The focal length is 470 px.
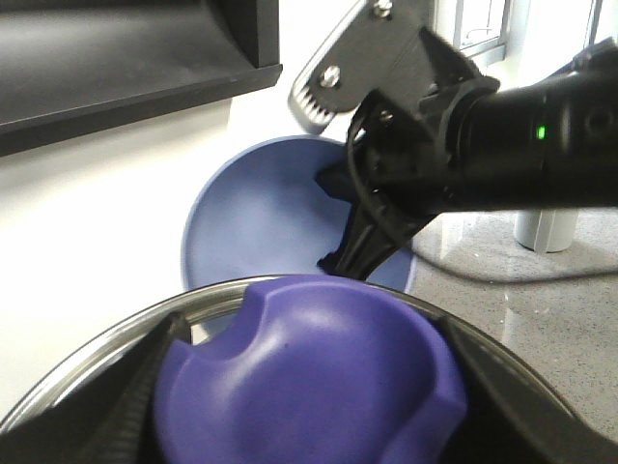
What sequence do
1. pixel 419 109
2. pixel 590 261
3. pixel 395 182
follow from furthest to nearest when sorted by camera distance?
pixel 590 261 → pixel 395 182 → pixel 419 109

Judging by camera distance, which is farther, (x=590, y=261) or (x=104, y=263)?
(x=590, y=261)

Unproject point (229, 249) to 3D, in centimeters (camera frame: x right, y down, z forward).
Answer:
(-5.2, 2.4, 30.6)

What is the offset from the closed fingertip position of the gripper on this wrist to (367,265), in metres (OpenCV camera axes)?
(0.032, -0.004, 0.142)

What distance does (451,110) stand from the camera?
0.22 m

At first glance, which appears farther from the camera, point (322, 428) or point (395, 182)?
point (395, 182)

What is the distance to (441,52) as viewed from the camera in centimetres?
21.1

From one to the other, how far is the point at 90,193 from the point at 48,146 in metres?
0.05

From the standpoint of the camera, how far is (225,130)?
539mm

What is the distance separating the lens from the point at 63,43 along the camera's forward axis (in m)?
0.36

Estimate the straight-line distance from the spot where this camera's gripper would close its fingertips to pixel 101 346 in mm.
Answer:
81

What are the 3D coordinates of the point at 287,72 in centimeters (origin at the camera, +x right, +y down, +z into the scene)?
(-2.8, -17.4, 59.6)

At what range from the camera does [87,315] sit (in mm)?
455

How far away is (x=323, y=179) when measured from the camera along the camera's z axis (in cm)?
31.1

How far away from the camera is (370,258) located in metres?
0.26

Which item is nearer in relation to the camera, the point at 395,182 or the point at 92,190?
the point at 395,182

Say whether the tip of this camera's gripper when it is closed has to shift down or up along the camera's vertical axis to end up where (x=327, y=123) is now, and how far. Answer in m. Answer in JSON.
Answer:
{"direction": "up", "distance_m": 0.072}

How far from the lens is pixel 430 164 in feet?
0.75

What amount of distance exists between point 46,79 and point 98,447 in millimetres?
344

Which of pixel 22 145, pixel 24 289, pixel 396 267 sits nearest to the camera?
pixel 396 267

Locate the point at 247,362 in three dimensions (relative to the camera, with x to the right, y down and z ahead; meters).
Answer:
(-0.012, 0.029, 0.092)

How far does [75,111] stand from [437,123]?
0.26 m

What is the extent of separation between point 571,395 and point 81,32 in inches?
22.49

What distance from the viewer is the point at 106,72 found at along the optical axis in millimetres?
373

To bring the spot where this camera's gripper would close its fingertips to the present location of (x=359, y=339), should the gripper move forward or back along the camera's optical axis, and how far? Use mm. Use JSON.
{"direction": "back", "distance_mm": 17}

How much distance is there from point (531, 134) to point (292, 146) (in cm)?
14.5

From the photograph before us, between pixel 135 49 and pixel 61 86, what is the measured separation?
75 millimetres
